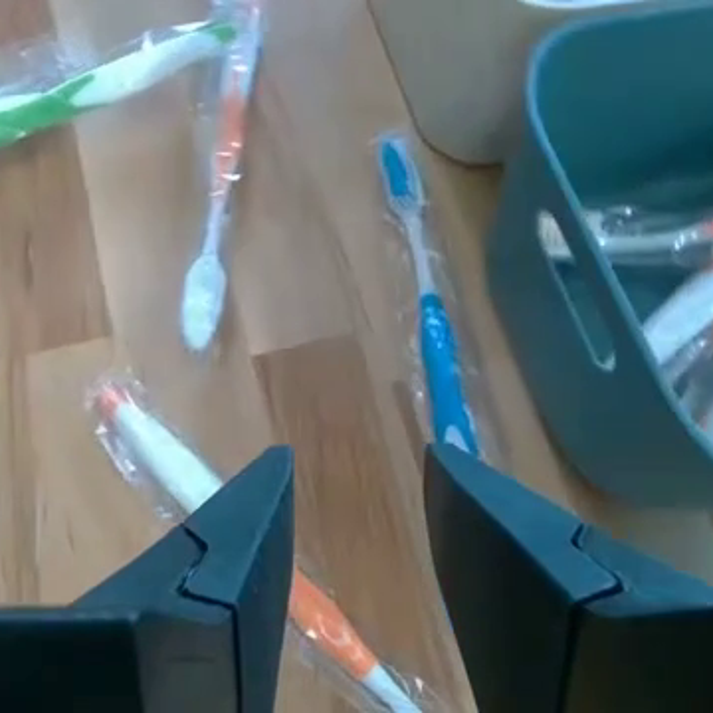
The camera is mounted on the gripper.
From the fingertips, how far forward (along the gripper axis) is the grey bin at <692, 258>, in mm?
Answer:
Roughly 126 millimeters ahead of the tips.
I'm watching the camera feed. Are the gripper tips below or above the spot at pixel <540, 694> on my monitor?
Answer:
The gripper tips appear above the spot at pixel <540, 694> in the image.
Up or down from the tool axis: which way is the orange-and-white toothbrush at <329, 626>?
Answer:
The gripper should go down.
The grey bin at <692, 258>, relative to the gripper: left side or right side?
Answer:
It's right for the grey bin at <692, 258>.
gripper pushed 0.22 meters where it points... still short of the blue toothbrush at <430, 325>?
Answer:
no
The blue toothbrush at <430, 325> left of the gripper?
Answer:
no
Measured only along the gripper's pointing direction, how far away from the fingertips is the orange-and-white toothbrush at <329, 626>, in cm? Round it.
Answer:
Estimated 5 centimeters.
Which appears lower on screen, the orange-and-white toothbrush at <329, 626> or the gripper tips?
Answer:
The orange-and-white toothbrush at <329, 626> is lower in the image.
